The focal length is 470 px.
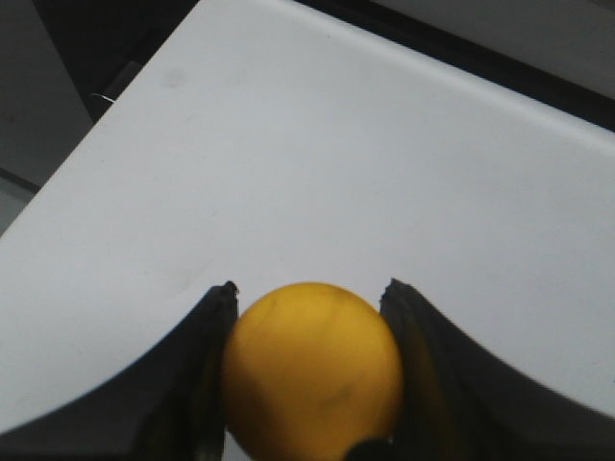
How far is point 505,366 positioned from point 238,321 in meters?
0.06

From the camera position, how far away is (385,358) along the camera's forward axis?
0.10 metres

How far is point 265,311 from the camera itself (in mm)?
104

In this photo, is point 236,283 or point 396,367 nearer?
point 396,367

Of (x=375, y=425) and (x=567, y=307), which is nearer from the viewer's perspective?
(x=375, y=425)

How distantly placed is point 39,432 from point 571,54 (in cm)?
24.0

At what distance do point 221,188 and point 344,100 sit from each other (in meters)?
0.07

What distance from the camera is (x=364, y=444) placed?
7.8cm

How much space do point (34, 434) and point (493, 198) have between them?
0.19 m

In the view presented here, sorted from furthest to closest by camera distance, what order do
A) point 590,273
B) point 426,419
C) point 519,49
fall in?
1. point 519,49
2. point 590,273
3. point 426,419

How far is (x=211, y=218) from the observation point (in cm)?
18.9

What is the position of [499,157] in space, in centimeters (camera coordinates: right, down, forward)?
(8.7, -2.4, 21.6)

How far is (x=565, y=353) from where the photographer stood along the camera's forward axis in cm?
18.0

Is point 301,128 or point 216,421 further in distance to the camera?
point 301,128

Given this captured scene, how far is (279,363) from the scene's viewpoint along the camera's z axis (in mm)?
97

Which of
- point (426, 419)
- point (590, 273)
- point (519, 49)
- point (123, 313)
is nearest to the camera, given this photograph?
point (426, 419)

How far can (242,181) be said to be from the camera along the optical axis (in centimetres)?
19.7

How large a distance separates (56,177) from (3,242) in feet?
0.10

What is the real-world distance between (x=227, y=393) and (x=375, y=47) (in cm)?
18.9

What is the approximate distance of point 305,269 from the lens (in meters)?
0.18

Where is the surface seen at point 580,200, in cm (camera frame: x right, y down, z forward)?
(12.1, -0.4, 21.1)

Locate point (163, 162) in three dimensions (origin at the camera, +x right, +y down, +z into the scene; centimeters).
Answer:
(-6.0, -1.9, 19.7)

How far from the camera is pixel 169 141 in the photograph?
20.2 centimetres
